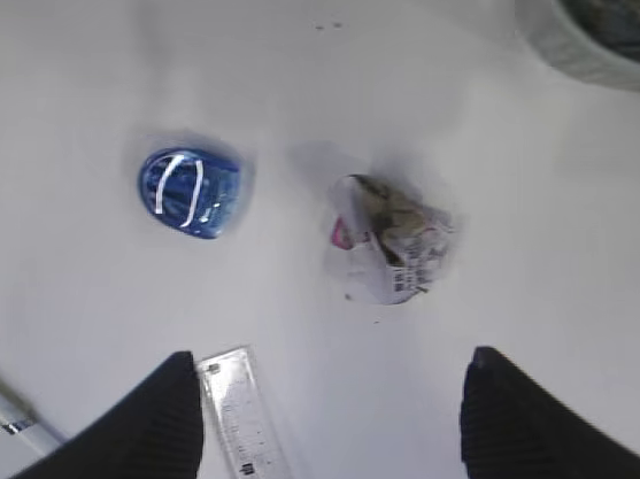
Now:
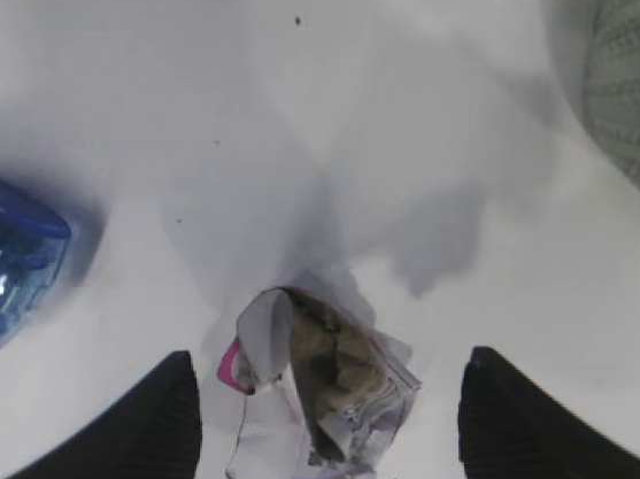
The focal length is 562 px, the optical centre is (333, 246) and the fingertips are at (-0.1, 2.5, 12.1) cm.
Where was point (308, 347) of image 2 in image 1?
[373, 205]
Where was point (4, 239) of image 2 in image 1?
[209, 175]
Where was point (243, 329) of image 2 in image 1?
[339, 207]
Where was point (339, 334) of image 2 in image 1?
[390, 198]
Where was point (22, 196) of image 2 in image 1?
[211, 155]
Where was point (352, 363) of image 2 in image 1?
[400, 212]
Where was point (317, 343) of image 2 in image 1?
[377, 202]
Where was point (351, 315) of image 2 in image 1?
[401, 192]
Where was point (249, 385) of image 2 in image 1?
[349, 244]
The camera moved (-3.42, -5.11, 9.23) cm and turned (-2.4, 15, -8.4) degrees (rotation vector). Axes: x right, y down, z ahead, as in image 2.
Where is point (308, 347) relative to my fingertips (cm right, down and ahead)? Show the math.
Match in image 1: (373, 205)
Lens distortion: small
With the camera's turn undone = (373, 205) rotated by (2.4, -15, 8.4) degrees = (232, 176)
Shift in y = 176 - 347 = -171 px
Pixels from centre = 176 - 246 = -70 px
Depth = (focal length * move down - pixels from centre * move ahead) / shift = (562 * (-5.11) - (-70) * 9.23) / (-171) = (-2871.82 - (-646.1)) / (-171) = -2225.72 / (-171) = 13.0 cm
Right of the camera = (x - centre x) * depth / focal length = (308 - 333) * 13.0 / 562 = -0.6 cm
Down from the camera = (y - centre y) * depth / focal length = (347 - 246) * 13.0 / 562 = 2.3 cm
Offset = (right, down, depth) - fingertips = (-0.6, 2.3, 13.0) - (-0.1, 2.5, 12.1) = (-0.5, -0.2, 0.9) cm
Between the fingers? maybe
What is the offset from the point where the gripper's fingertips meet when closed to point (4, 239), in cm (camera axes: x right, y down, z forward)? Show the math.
Match in image 1: (209, 175)
Lens distortion: small
With the camera's turn undone = (209, 175) rotated by (2.4, -15, 8.4) degrees = (56, 112)
Shift in y = 112 - 239 = -127 px
Pixels from centre = 112 - 246 = -134 px
Depth = (focal length * move down - pixels from centre * move ahead) / shift = (562 * (-5.11) - (-134) * 9.23) / (-127) = (-2871.82 - (-1236.82)) / (-127) = -1635 / (-127) = 12.9 cm
Right of the camera = (x - centre x) * depth / focal length = (4 - 333) * 12.9 / 562 = -7.6 cm
Down from the camera = (y - centre y) * depth / focal length = (239 - 246) * 12.9 / 562 = -0.2 cm
Offset = (right, down, depth) - fingertips = (-7.6, -0.2, 12.9) - (-0.1, 2.5, 12.1) = (-7.5, -2.7, 0.8) cm
Between the fingers? no
